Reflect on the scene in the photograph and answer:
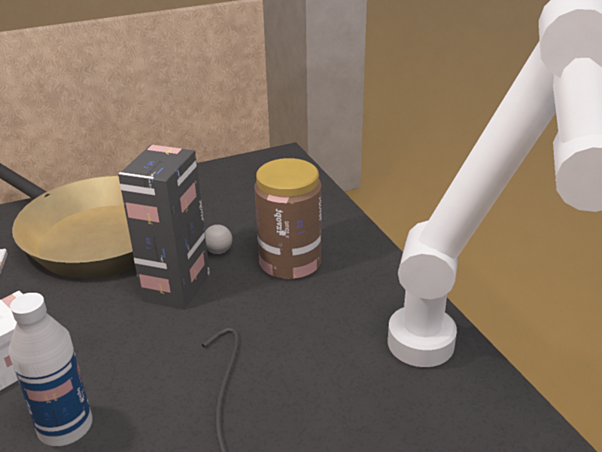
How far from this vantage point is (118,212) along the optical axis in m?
1.088

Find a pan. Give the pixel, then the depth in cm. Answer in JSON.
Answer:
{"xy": [74, 226], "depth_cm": 105.5}

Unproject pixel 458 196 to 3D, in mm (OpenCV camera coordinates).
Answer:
(159, -29, 680)

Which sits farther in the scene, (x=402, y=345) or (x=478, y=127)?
(x=478, y=127)

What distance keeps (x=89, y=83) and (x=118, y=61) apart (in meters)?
0.068

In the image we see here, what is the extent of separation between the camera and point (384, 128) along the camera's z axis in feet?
9.289

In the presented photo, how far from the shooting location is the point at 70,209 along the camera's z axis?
1.082m

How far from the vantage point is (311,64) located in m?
2.092

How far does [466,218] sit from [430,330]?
16.0 centimetres

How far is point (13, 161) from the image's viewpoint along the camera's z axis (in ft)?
4.198

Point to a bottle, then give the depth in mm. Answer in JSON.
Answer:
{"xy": [48, 373], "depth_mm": 655}

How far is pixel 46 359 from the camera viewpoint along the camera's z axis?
0.647 meters

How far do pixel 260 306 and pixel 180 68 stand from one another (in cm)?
62.2

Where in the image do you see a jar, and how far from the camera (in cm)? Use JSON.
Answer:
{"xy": [288, 218], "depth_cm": 87.6}

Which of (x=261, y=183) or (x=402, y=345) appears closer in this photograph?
(x=402, y=345)

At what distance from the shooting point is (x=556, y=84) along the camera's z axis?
0.583 meters

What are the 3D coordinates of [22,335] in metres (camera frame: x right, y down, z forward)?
(-0.264, 0.104, 0.641)

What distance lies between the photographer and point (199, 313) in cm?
88.3

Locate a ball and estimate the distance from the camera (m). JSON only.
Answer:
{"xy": [218, 239], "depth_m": 0.965}

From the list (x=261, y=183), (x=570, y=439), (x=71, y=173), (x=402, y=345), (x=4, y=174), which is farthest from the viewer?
(x=71, y=173)

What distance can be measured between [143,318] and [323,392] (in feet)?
0.869
